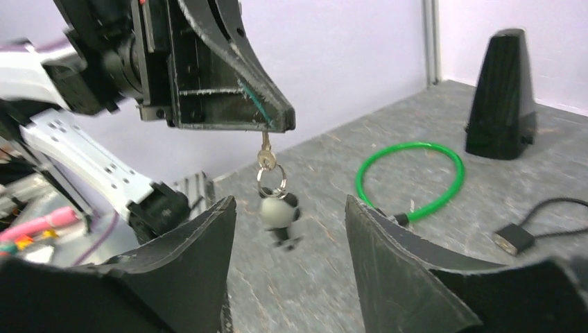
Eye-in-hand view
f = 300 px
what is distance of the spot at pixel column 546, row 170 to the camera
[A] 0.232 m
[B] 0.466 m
B
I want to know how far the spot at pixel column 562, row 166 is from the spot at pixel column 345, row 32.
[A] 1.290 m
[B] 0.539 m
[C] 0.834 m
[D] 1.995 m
B
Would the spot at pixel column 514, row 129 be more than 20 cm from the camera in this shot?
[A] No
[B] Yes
B
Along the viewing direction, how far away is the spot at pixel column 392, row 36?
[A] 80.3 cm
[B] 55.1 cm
A
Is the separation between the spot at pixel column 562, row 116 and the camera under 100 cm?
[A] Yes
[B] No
A
